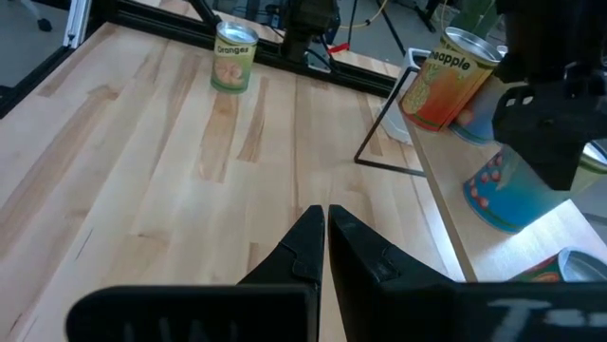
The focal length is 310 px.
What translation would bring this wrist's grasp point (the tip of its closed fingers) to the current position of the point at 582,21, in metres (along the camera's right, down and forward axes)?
(0.160, -0.109, 0.078)

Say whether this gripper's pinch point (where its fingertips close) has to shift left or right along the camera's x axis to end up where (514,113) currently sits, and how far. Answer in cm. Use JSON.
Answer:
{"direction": "right", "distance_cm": 11.6}

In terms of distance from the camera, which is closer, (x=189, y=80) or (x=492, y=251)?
(x=492, y=251)

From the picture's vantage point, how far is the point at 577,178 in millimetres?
235

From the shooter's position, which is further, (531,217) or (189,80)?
(189,80)

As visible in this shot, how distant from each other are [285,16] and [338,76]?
16.3 cm

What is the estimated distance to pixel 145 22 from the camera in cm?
58.7

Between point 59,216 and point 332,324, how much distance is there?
1.010 feet

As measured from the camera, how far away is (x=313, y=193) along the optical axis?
0.448 m

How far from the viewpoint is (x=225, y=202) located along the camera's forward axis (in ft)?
1.287

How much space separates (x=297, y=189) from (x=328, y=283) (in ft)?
0.454

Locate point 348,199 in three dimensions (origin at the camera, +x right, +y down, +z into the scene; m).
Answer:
(0.069, 0.043, 0.460)

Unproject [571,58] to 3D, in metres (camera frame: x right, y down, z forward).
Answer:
(0.172, -0.072, 0.197)

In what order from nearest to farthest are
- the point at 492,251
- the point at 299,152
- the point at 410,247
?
the point at 492,251 < the point at 410,247 < the point at 299,152

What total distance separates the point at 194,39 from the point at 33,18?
183.3cm

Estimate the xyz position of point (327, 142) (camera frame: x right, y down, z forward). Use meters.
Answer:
(0.044, -0.048, 0.537)

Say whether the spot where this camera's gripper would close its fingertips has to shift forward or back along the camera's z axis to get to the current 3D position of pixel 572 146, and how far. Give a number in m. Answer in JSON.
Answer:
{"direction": "forward", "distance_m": 0.100}

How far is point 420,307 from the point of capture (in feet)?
0.141

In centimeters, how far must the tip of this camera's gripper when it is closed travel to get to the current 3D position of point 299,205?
31.8

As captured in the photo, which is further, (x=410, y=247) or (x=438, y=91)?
(x=410, y=247)

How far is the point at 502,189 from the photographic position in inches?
10.77

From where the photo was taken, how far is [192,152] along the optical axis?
43.0 cm

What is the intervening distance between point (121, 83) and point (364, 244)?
20.55 inches

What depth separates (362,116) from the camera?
2.060 feet

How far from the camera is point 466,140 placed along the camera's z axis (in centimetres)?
38.4

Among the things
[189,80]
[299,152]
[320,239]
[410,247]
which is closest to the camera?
[320,239]

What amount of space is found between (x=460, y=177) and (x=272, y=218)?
0.224m
